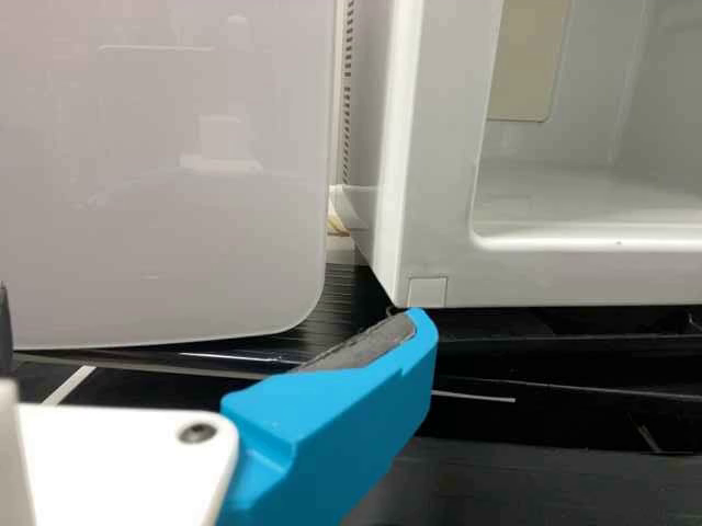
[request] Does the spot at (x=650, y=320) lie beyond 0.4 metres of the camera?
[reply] no
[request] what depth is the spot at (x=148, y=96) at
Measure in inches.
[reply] about 9.1 inches
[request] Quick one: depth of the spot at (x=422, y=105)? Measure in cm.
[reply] about 22.1 centimetres
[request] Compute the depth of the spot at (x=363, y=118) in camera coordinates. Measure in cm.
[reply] about 29.2 centimetres
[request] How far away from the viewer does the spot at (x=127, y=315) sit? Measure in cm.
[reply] about 27.2 centimetres
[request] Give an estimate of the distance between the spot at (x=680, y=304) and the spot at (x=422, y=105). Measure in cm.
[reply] about 18.1 centimetres
